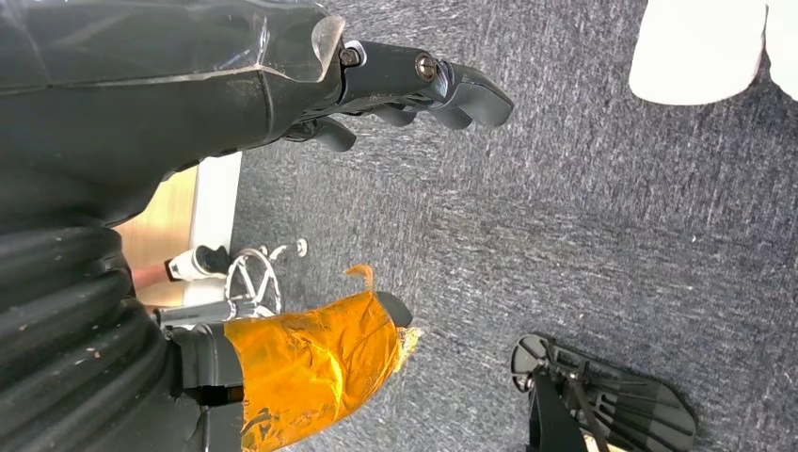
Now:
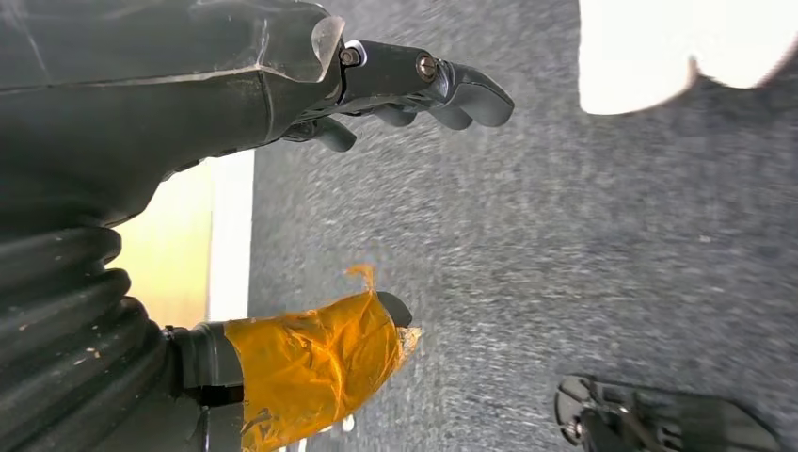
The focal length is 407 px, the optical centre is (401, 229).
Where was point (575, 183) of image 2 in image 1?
[584, 153]
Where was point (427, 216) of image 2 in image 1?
[428, 151]
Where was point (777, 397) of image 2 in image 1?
[709, 390]
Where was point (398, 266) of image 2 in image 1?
[390, 195]
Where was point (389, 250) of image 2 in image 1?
[384, 178]
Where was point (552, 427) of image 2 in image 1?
[505, 373]
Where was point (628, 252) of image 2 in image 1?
[617, 234]
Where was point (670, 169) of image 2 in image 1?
[683, 161]
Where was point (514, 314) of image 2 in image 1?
[494, 267]
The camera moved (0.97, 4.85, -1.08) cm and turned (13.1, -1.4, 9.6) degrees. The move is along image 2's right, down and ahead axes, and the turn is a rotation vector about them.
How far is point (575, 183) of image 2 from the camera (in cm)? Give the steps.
In image 1: (584, 153)
Lens distortion: small
Without the rotation = (584, 153) rotated by (-13.1, 1.4, -9.6) degrees = (584, 216)
Disparity in y = 216 − 183 = 33 px
Pixels from centre = 216 − 229 = -13 px
Depth = (focal length × move down − pixels from centre × move ahead) / disparity = (407 × 4.85 − (-13) × (-1.08)) / 33 = (1973.95 − 14.04) / 33 = 1959.91 / 33 = 59.4 cm
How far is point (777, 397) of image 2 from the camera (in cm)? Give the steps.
In image 1: (709, 390)
Lens distortion: small
Without the rotation = (709, 390) rotated by (-13.1, 1.4, -9.6) degrees = (796, 449)
Disparity in y = 449 − 397 = 52 px
Pixels from centre = 449 − 229 = 220 px
Depth = (focal length × move down − pixels from centre × move ahead) / disparity = (407 × 4.85 − 220 × (-1.08)) / 52 = (1973.95 − (-237.6)) / 52 = 2211.55 / 52 = 42.5 cm
